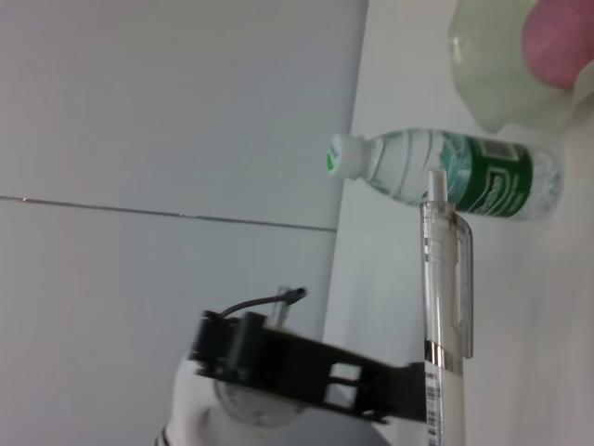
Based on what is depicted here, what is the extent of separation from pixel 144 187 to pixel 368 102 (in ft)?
1.135

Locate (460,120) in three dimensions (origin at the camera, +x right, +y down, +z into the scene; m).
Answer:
(0.160, -0.106, 0.577)

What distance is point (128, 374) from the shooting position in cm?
82.7

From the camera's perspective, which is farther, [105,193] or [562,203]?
[105,193]

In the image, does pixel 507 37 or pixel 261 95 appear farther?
pixel 261 95

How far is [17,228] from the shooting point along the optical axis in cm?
76.6

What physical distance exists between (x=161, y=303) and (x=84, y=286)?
10.9 centimetres

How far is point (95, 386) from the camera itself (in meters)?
0.815

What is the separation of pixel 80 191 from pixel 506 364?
0.595m

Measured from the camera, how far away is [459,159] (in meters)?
0.405

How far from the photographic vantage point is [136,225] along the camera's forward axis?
0.811 metres

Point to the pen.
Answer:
(445, 307)

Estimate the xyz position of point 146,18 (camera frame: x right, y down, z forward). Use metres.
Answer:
(-0.220, -0.288, 0.791)

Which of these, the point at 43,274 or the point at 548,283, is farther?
the point at 43,274

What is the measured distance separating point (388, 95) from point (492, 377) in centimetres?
41.0

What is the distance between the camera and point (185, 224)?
32.71 inches

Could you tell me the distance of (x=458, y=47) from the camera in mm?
495

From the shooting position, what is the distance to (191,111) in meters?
0.819
